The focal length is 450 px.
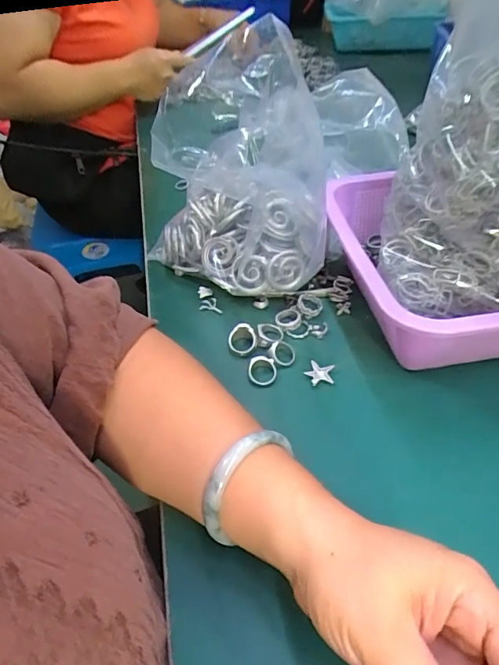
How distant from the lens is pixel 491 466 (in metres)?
0.321

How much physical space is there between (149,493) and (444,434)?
21.7 centimetres

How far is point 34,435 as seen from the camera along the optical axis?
19.2 centimetres

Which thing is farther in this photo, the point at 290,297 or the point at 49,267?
the point at 290,297

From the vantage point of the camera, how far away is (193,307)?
44.0 cm

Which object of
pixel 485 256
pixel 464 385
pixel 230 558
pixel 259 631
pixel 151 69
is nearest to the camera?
pixel 259 631

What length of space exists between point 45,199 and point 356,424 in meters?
0.752

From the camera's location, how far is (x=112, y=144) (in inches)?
32.19

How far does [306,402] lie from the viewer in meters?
0.360

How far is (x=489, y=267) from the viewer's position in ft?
1.059

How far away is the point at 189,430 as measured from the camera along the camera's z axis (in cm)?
26.4

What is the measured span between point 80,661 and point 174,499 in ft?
0.387

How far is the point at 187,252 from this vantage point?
0.444 meters

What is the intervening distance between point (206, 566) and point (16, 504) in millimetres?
146

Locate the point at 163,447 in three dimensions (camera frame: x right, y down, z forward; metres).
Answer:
(-0.050, 0.066, 0.262)

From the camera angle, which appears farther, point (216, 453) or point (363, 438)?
point (363, 438)

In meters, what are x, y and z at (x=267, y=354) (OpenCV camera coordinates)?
(0.015, 0.018, 0.382)

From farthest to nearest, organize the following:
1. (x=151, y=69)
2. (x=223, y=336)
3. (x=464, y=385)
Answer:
1. (x=151, y=69)
2. (x=223, y=336)
3. (x=464, y=385)

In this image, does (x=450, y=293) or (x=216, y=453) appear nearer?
(x=216, y=453)

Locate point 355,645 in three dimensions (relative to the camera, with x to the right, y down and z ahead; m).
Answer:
(0.042, 0.122, 0.178)

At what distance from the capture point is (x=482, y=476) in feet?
1.045

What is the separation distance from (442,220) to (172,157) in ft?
0.672

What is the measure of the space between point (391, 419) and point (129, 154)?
0.688 meters
